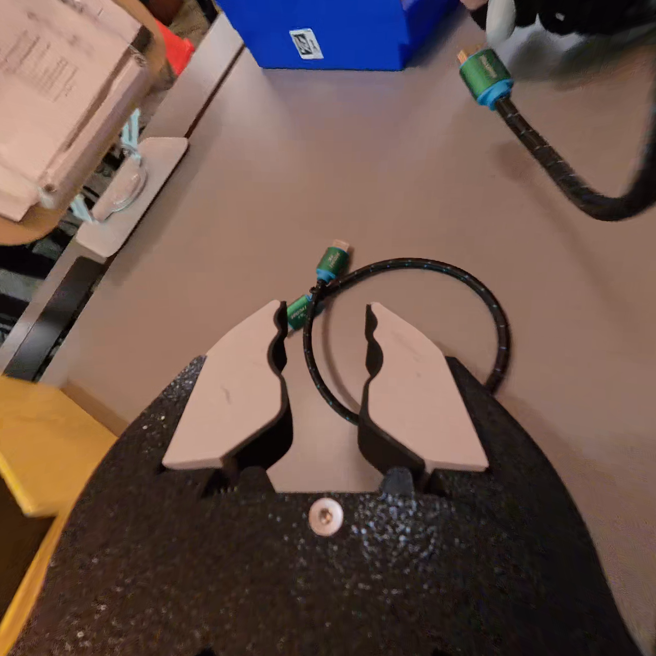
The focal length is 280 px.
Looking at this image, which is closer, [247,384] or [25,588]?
[247,384]

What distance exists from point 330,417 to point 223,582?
0.160 metres

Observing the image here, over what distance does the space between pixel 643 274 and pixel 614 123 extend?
11.7cm

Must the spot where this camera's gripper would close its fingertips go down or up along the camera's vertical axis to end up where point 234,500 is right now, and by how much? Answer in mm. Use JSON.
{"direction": "down", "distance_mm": 43}

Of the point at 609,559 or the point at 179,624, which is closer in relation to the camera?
the point at 179,624

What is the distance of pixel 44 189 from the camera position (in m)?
0.294

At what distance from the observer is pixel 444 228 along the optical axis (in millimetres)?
214

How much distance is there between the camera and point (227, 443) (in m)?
0.065

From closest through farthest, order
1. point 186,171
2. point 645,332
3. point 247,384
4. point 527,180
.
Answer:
point 247,384 < point 645,332 < point 527,180 < point 186,171

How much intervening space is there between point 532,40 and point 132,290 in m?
0.493

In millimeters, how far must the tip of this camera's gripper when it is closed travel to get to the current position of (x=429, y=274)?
103

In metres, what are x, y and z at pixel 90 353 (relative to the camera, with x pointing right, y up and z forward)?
(-0.300, -0.033, 0.348)

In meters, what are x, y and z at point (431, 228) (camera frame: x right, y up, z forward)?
(0.082, 0.079, 0.218)

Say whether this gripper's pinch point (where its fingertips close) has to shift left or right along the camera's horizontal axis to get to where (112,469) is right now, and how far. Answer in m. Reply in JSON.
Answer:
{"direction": "left", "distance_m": 0.047}

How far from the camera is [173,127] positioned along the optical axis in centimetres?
48.5

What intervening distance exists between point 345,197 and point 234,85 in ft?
1.190

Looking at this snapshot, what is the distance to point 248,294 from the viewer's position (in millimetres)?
273

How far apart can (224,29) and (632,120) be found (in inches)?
28.21

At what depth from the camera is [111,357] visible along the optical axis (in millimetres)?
327

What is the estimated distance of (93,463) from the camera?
206 millimetres

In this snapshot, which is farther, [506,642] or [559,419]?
[559,419]

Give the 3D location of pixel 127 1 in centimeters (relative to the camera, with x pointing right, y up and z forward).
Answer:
(-24.3, 39.6, 33.4)

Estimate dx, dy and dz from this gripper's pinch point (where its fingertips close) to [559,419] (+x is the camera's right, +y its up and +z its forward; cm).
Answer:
(12.5, -6.0, 0.5)

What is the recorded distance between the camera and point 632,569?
121mm

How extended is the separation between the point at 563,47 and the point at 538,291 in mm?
222

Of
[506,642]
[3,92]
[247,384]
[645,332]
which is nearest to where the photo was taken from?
[506,642]

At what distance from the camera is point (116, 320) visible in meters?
0.350
